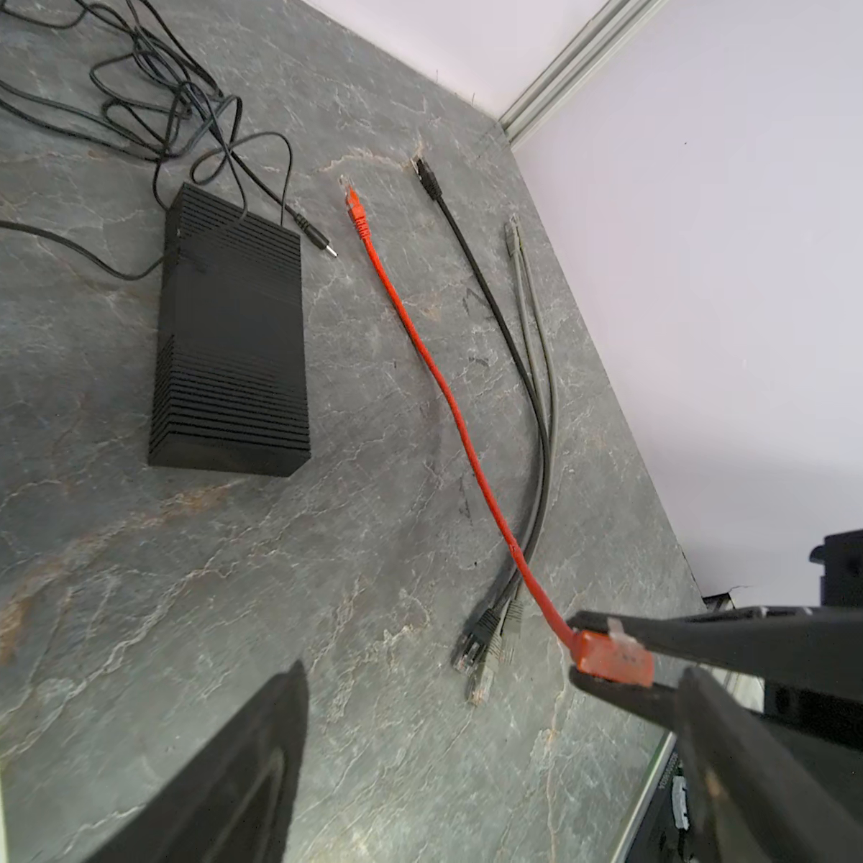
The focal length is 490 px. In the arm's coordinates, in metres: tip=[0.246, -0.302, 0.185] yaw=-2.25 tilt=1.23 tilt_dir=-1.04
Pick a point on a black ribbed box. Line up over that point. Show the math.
Black ribbed box: pixel (229, 421)
Spot straight below the gripper: (170, 753)
Offset right in the picture ≈ -0.025 m (measured in the arm's xy plane; from this camera angle, the point appears right of the landing spot)
Offset up in the picture ≈ 0.121 m
Picture right, in the arm's axes = (cos(yaw), sin(yaw)) = (cos(-2.25), sin(-2.25)) = (-0.628, -0.778)
Picture up, in the arm's axes = (-sin(yaw), cos(yaw)) = (0.778, -0.628)
Move = offset right × picture right + offset up × picture up = -0.025 × (-0.628, -0.778) + 0.121 × (0.778, -0.628) = (0.110, -0.057) m
Target = tip + move = (0.246, -0.302) + (0.110, -0.057) = (0.356, -0.359) m
Distance to move = √(0.110² + (-0.057)²) = 0.124 m
Lined up to begin with (within 0.02 m)? 0.124 ≥ 0.02, so no
